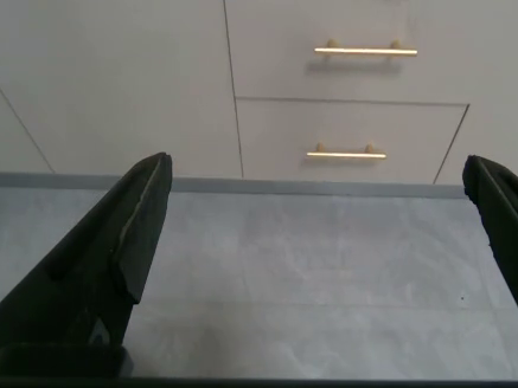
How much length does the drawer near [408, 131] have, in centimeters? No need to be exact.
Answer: 39 cm.
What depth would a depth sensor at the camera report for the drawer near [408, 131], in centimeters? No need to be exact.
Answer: About 70 cm.
